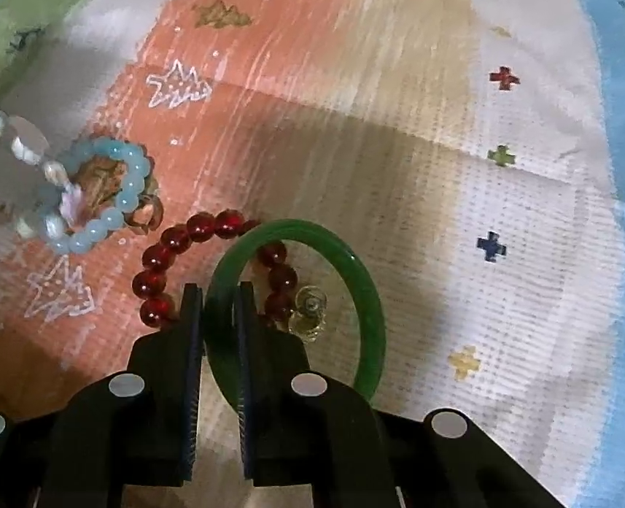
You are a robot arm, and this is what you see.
When the spot at pixel (17, 98) and the spot at pixel (574, 340) are compared by camera distance, the farther is the spot at pixel (17, 98).
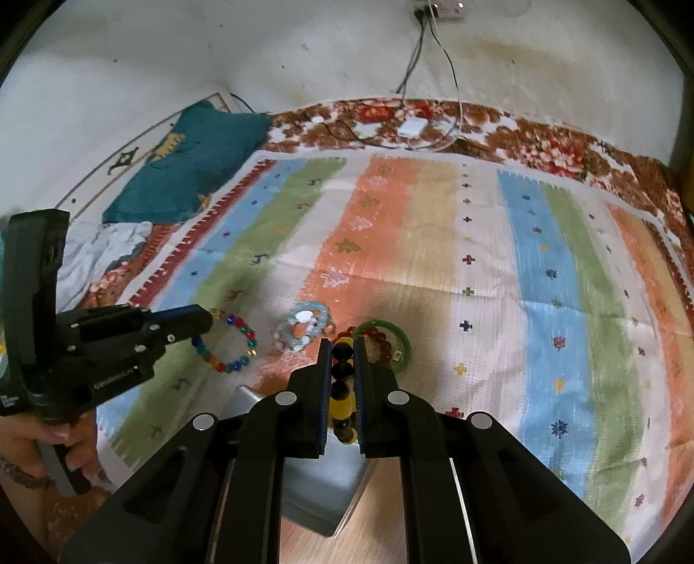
When the spot at pixel (323, 120) and the spot at pixel (377, 231) are compared by camera distance, the farther is the spot at pixel (323, 120).
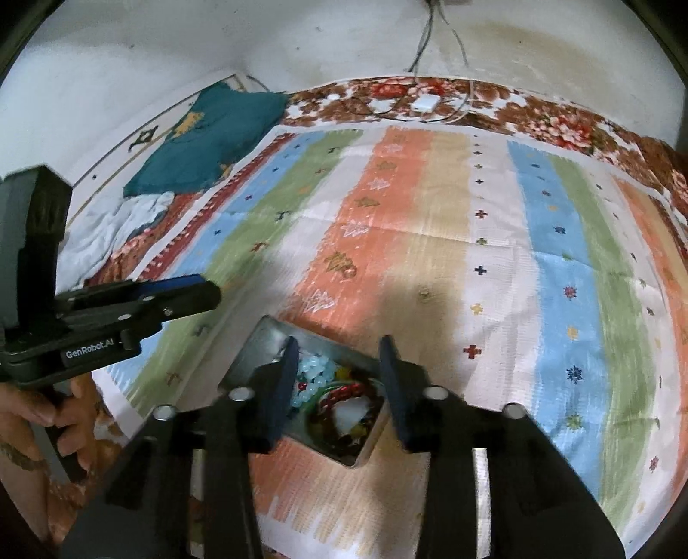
When the spot at pixel (566, 325) and the spot at pixel (222, 153) are compared by camera distance, the farther is the spot at pixel (222, 153).
